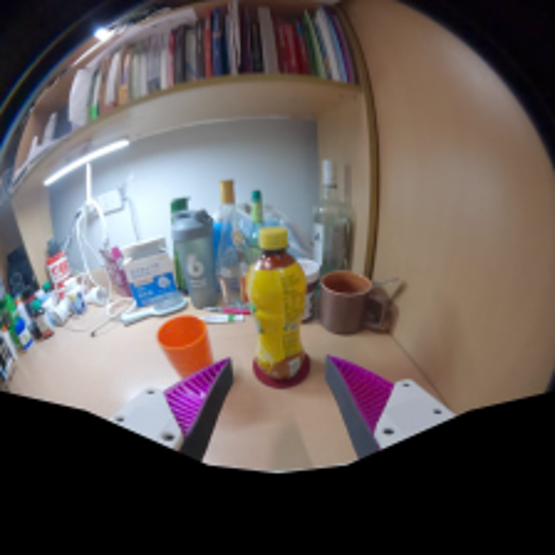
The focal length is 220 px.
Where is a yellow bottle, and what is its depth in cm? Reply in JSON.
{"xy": [281, 308], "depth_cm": 22.6}
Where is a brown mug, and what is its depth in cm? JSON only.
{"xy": [348, 303], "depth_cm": 35.5}
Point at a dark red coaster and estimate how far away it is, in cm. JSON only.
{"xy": [281, 382], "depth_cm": 28.9}
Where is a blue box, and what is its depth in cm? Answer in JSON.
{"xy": [152, 273], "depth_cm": 48.0}
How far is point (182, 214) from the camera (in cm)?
41.3
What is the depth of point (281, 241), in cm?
21.7
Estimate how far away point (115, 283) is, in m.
0.516
